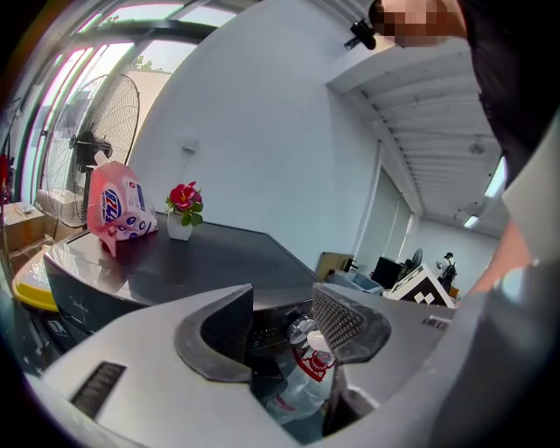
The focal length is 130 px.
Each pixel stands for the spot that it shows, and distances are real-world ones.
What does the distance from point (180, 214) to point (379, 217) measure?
270.7 centimetres

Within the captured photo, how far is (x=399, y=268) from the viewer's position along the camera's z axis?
5.130ft

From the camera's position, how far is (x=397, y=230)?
2.863m

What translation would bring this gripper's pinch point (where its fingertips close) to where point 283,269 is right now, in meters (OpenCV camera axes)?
(-0.006, 0.071, 0.225)

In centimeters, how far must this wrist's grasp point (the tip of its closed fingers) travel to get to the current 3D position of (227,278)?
16.9

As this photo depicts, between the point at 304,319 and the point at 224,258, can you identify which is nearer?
the point at 304,319

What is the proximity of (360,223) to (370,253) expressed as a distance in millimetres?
1034

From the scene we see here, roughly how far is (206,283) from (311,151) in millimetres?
1169

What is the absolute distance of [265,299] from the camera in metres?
0.201

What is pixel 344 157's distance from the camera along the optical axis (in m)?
1.230

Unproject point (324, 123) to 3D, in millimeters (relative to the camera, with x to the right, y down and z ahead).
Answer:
(391, -922, 1031)

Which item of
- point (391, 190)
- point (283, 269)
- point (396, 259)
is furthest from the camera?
point (396, 259)

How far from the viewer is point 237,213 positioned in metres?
0.892

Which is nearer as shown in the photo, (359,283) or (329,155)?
(329,155)

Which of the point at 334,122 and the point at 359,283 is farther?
the point at 359,283

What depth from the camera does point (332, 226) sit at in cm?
134.7

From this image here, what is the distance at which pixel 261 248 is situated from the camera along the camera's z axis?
0.446 meters

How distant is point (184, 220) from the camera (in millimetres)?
266

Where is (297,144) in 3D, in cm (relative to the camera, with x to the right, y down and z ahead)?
(11.9, -62.4, 96.4)

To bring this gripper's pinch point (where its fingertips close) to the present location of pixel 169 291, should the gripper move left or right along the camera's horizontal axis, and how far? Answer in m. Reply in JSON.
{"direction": "left", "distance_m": 0.168}

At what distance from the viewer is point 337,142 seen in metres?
1.143

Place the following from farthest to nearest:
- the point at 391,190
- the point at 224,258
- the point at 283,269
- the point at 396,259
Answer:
the point at 396,259 → the point at 391,190 → the point at 283,269 → the point at 224,258

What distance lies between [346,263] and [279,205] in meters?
1.200

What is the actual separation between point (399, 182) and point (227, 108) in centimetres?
324.6

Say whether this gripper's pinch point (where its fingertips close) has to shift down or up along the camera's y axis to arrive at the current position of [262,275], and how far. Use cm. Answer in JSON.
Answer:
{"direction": "down", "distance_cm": 6.4}

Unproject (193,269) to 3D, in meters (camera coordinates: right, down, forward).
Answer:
(-0.167, 0.088, 0.215)

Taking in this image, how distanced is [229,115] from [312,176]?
795 millimetres
